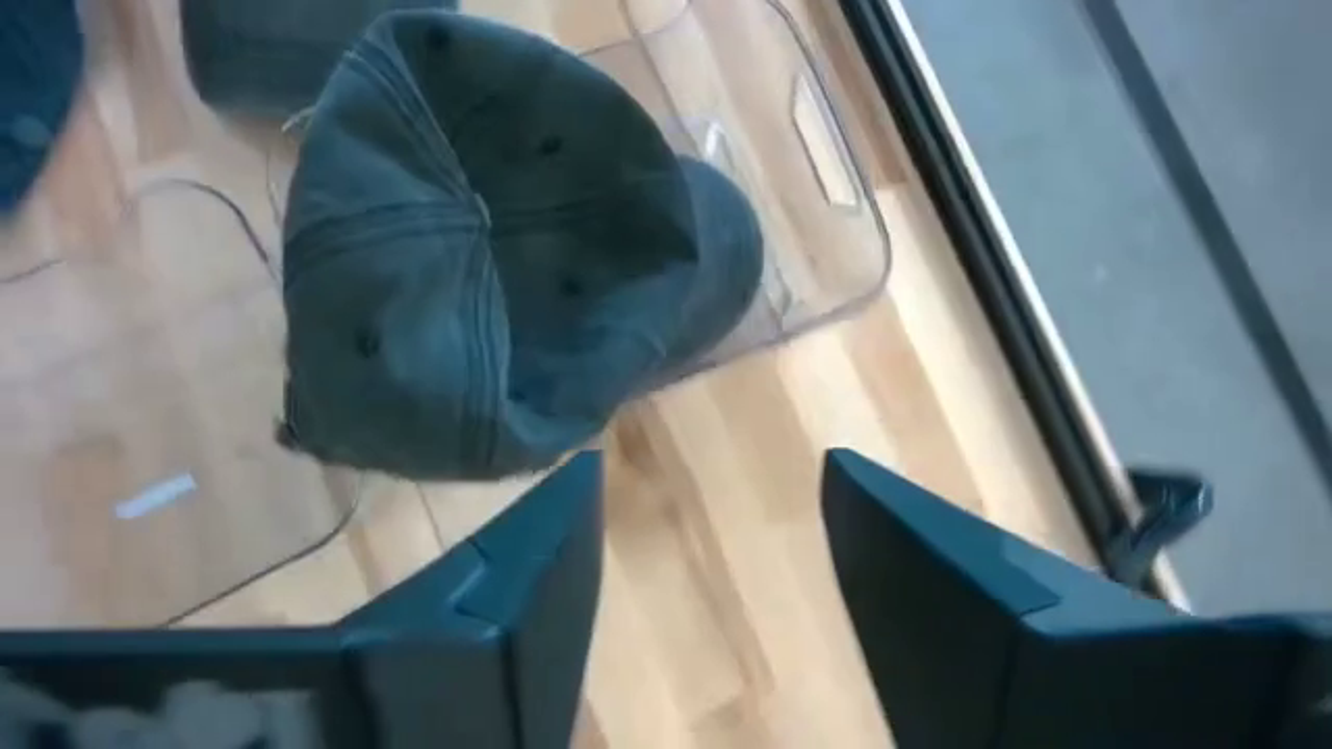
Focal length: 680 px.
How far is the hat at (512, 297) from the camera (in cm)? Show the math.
Physical span ≈ 15.5 cm
Edge pixels: (478, 476), (561, 49)
Apparent span = √((561 − 478)² + (476 − 49)²) = 435 px
Depth = focal length × physical span / apparent span = 680 × 15.5 / 435 = 24.2 cm
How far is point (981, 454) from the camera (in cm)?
41.7
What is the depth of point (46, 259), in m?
0.368
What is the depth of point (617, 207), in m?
0.249
